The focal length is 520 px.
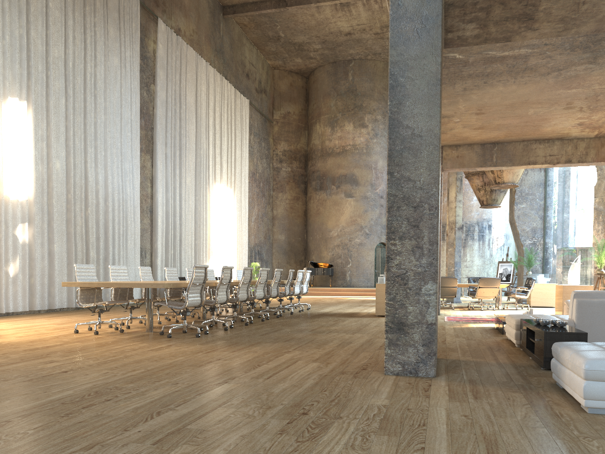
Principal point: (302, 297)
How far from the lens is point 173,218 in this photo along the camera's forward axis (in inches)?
666

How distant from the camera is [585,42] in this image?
21.6 feet

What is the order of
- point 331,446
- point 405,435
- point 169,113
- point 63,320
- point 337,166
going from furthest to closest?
point 337,166 → point 169,113 → point 63,320 → point 405,435 → point 331,446

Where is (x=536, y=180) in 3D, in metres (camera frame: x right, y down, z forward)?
(7.76, -3.88, 17.20)

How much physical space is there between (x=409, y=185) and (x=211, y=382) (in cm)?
237

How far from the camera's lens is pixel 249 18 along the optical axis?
21598mm

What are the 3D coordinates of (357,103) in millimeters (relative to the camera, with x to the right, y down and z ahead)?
(2696, -9542, 25617)

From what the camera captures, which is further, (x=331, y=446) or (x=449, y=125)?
(x=449, y=125)

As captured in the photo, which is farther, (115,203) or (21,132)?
(115,203)

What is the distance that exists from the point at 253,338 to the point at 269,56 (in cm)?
2189

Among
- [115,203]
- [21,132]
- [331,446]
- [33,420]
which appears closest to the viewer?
[331,446]

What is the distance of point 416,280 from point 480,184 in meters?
17.1

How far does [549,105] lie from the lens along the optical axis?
8964 mm

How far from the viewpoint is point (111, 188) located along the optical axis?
45.0 feet

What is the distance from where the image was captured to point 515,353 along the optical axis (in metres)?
6.01

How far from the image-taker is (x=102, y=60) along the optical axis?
1322cm

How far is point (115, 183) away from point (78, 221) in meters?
1.83

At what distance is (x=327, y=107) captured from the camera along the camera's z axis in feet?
86.0

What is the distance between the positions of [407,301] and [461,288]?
21150 millimetres

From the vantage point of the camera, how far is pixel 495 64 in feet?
23.8

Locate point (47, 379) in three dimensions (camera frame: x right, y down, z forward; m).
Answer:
(-2.09, 0.68, 4.27)

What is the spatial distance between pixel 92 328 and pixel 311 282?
18.0 m

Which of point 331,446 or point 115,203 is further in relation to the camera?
point 115,203
